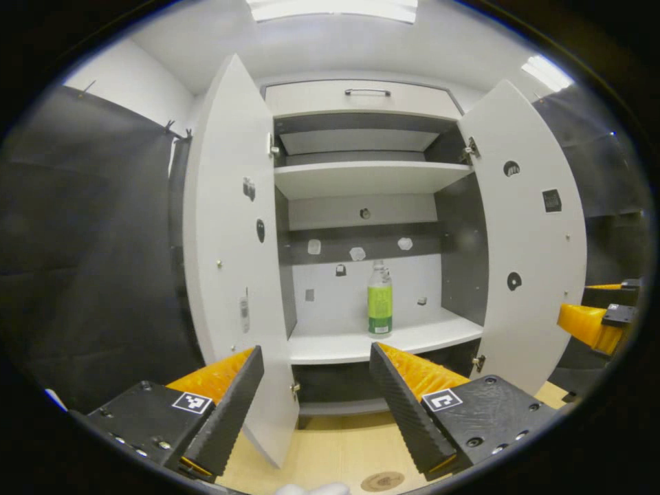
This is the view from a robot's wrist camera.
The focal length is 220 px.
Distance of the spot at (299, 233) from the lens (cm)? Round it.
Somewhere near 66 cm.
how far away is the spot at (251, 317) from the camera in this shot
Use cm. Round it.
That's 24 cm.
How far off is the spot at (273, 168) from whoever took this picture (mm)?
Looks like 426 mm.
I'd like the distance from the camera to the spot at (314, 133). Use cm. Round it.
Close to 51 cm.
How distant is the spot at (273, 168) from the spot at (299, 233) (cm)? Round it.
27 cm or so.
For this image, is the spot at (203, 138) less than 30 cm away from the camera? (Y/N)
Y
